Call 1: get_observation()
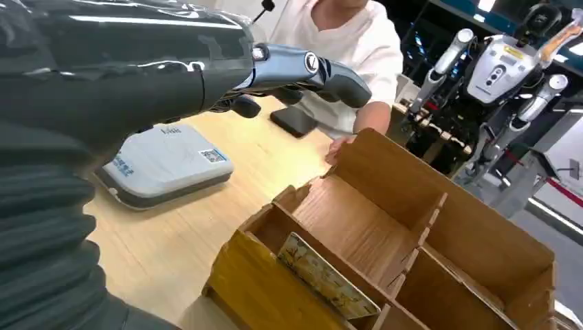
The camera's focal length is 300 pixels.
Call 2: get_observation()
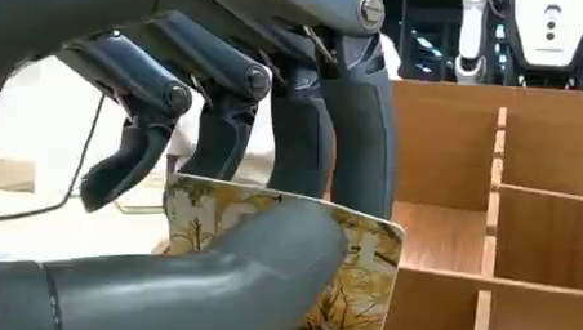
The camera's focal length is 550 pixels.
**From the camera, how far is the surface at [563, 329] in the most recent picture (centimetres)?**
roughly 15cm

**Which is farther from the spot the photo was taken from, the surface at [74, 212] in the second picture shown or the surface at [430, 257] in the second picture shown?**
the surface at [74, 212] in the second picture shown

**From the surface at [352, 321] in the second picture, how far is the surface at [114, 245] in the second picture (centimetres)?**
roughly 35cm

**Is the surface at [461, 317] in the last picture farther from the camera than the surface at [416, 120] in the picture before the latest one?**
no

